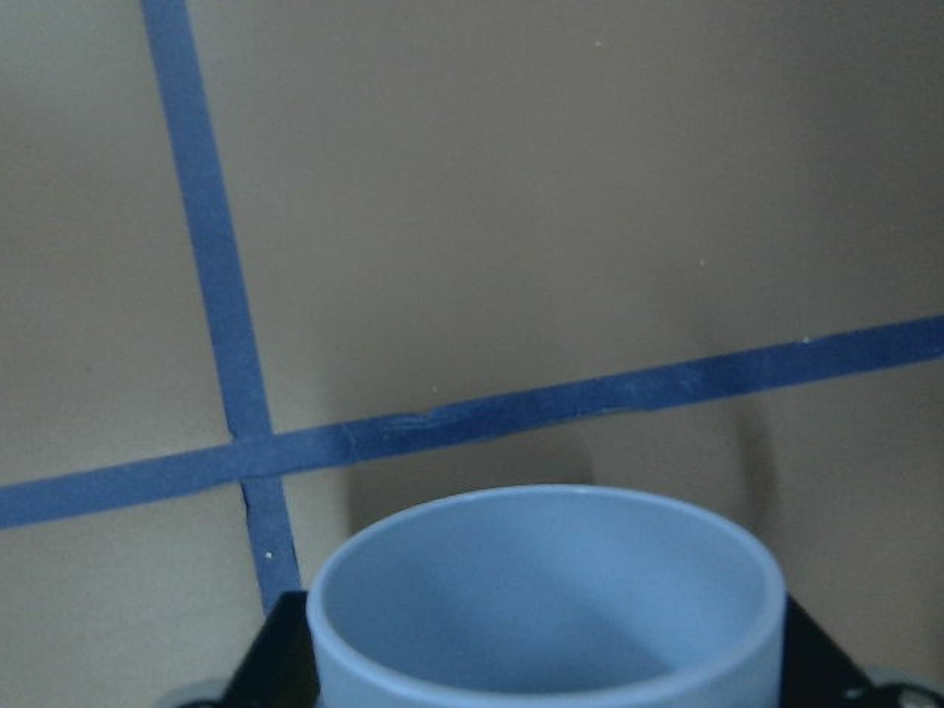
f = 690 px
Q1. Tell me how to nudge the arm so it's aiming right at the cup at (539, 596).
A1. 0.002m right, 0.008m up

